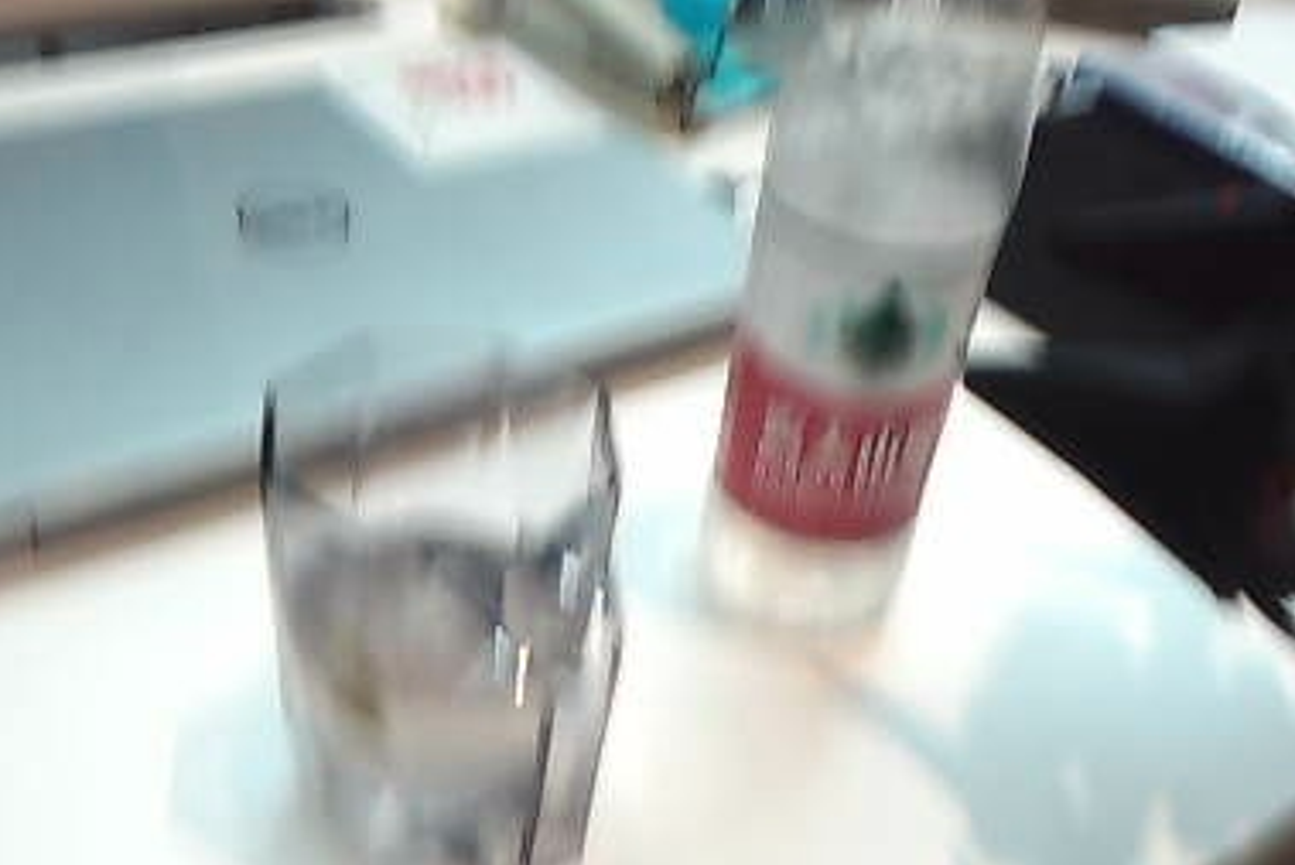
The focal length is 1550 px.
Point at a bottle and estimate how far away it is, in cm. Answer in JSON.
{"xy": [903, 114], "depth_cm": 36.3}
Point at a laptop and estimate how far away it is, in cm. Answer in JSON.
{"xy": [46, 319], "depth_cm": 49.7}
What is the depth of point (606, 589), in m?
0.326
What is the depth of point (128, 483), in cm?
44.9
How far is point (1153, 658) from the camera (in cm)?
47.4
